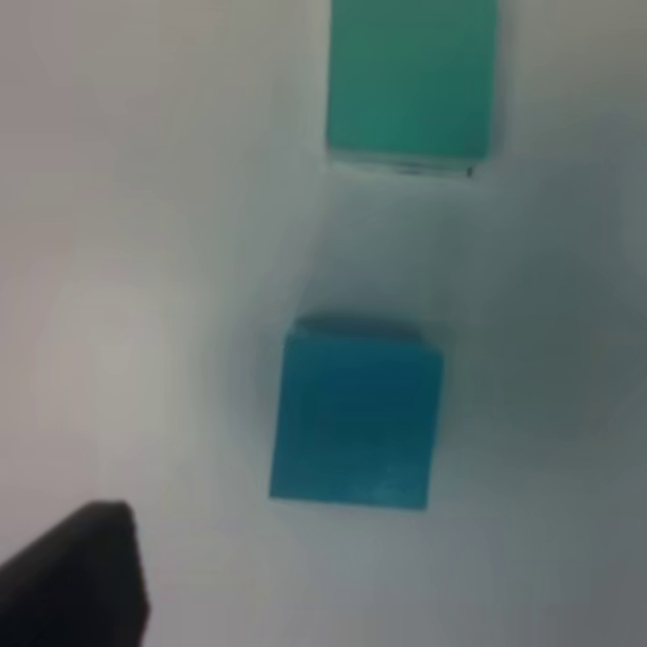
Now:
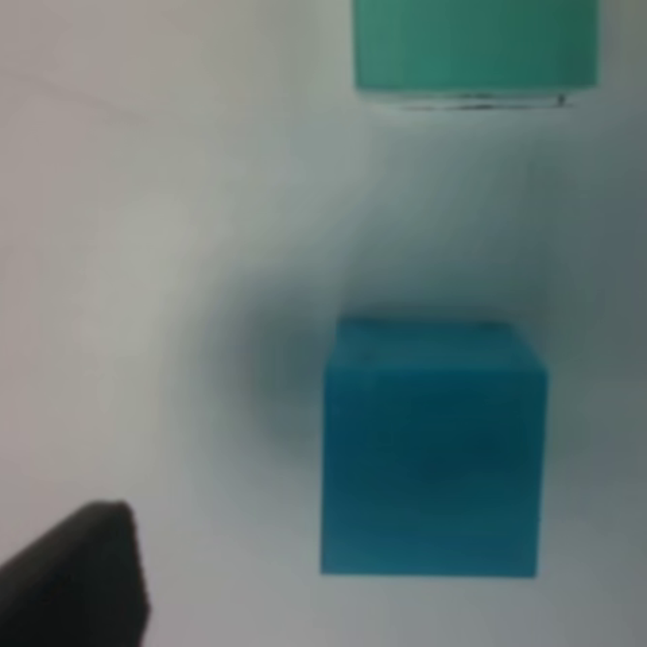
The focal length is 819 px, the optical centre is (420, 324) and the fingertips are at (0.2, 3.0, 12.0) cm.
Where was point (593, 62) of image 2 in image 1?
[485, 141]
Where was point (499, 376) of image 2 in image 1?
[409, 355]
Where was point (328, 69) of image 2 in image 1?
[306, 137]
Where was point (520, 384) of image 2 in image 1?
[422, 364]
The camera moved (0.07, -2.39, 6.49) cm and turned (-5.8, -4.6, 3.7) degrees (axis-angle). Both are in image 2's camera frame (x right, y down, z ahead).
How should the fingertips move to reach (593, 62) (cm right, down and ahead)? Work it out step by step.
In image 1: (485, 141)
Lens distortion: small
Without the rotation = (485, 141) rotated by (5.8, 4.6, -3.7) degrees = (539, 43)
Parallax in x = 539 - 593 = -54 px
Pixels from centre = 539 - 420 = 119 px
Depth = (focal length * move right - pixels from centre * move ahead) / parallax = (819 * 0.07 - 119 * 6.49) / (-54) = (57.33 - 772.31) / (-54) = -714.98 / (-54) = 13.2 cm
Right of the camera = (x - centre x) * depth / focal length = (593 - 420) * 13.2 / 819 = 2.8 cm
Down from the camera = (y - centre y) * depth / focal length = (62 - 324) * 13.2 / 819 = -4.2 cm
From the fingertips = (right, down, depth) - fingertips = (2.8, -4.2, 13.2) - (0.2, 3.0, 12.0) = (2.6, -7.2, 1.2) cm
Would the fingertips close on that exact spot? no
